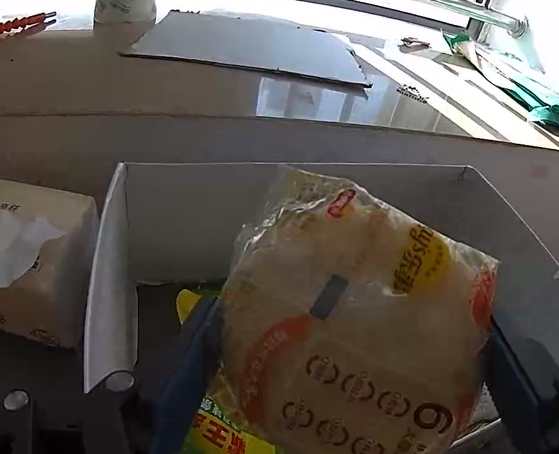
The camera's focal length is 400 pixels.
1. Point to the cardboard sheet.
253,48
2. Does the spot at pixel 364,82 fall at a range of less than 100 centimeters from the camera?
yep
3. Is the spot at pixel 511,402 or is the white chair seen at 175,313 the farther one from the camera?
I don't see a white chair.
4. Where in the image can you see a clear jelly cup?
I don't see the clear jelly cup anywhere in the frame.
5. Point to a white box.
104,264
